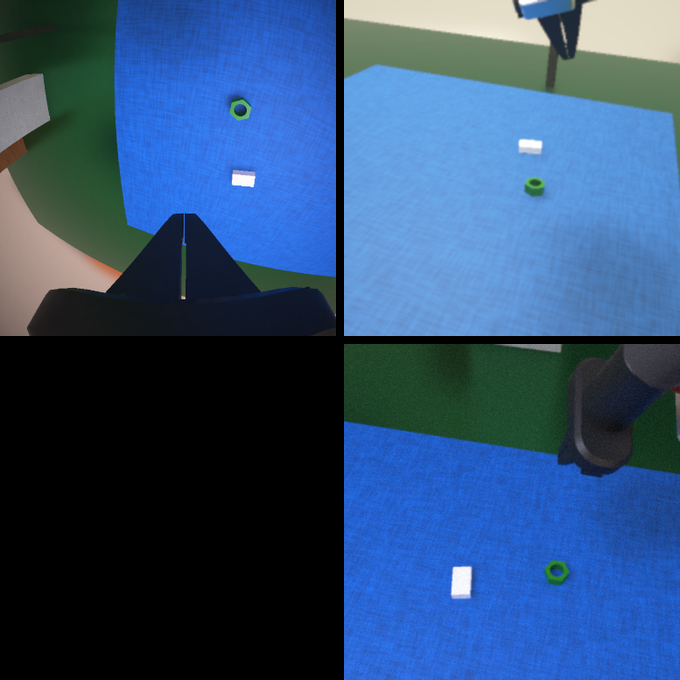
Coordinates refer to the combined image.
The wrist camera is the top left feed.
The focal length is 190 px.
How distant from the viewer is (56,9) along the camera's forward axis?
3.515 ft

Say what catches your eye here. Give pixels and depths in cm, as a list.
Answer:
- nut [237,114]: 28.8 cm
- block [243,177]: 34.5 cm

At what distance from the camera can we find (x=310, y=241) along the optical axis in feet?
1.283

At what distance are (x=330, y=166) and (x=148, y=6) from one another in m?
0.438

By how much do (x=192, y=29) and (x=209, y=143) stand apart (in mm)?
206

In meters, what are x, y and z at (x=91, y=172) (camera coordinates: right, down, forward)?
(-0.885, 0.055, 2.085)

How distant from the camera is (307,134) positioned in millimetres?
262

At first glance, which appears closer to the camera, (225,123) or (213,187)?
(225,123)

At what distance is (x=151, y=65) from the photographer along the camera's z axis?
0.301 meters

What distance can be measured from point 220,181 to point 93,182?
6.775 ft

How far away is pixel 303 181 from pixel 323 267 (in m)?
0.419

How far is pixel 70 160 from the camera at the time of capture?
2.124 metres

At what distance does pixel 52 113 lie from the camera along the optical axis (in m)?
1.787

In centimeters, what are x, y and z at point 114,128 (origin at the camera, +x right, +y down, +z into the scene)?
(-46.9, -34.2, 158.8)

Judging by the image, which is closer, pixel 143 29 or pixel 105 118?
pixel 143 29

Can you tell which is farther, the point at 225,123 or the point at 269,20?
the point at 225,123

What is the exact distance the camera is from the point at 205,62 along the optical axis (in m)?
0.267

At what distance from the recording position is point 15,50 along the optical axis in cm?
147.6
